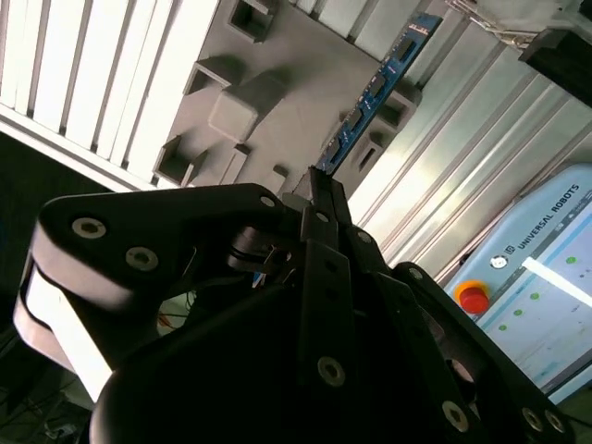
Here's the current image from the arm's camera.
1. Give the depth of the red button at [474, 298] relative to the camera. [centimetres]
39.3 cm.
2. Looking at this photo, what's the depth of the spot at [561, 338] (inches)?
17.3 in.
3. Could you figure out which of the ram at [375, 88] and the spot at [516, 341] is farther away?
The spot at [516, 341].
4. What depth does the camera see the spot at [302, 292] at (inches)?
3.2 in.
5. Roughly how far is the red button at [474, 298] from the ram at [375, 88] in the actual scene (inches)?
12.3 in.
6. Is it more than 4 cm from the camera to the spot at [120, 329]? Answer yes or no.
Yes.
